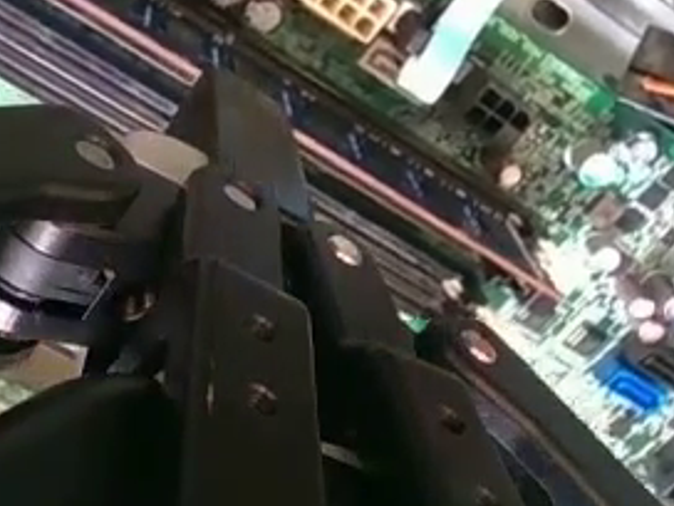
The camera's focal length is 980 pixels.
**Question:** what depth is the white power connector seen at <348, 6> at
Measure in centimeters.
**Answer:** Depth: 19.2cm.

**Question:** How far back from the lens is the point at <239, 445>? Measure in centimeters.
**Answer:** Roughly 7.6cm from the viewpoint.

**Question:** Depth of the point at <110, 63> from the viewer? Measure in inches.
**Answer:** Close to 7.6in.

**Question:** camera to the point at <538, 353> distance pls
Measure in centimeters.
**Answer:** About 25.4cm.

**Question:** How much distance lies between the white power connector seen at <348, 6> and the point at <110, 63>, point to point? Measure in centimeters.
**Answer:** About 4.9cm.

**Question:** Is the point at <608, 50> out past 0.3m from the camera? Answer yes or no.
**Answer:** No

